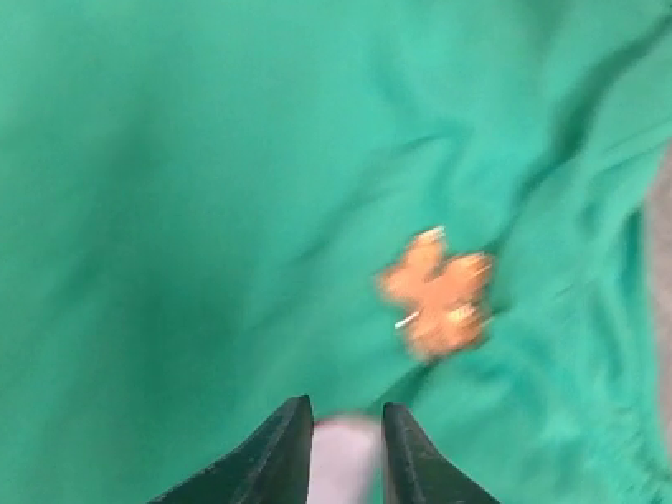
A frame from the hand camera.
Operator: Once the photo is flipped top to bottom, which side of the frame holds the fabric at (x=139, y=162), right or left?
Robot: left
Operator: Is the fabric at (x=139, y=162) neither right of the centre nor in the exact middle of the photo?
Robot: yes
